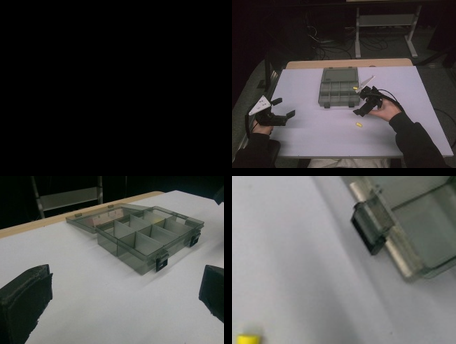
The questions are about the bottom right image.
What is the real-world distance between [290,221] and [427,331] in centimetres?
10.7

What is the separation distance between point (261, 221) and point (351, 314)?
0.08 m

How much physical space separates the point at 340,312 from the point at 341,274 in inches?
0.92

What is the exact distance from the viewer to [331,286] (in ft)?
0.58

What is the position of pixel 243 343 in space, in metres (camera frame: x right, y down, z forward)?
(-0.055, 0.045, 0.155)

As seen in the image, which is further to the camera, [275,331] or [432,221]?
[432,221]

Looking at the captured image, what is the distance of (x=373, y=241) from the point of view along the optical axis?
0.530 ft

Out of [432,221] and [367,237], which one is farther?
[432,221]

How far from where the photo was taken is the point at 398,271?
0.18m

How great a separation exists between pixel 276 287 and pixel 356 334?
0.180 ft

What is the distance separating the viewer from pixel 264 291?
17.4 cm

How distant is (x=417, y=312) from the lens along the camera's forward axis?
0.18 metres

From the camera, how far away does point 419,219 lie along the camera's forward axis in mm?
191

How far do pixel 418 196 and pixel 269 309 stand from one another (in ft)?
0.40

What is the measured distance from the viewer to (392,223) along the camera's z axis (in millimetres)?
145

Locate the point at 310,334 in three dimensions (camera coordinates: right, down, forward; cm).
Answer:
(-2.0, 4.3, 17.0)

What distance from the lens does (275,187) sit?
0.631 feet

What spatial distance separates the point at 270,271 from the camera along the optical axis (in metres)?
0.18

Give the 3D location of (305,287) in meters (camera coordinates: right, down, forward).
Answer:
(-0.024, 0.017, 0.176)

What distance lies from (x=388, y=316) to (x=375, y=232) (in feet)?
0.17
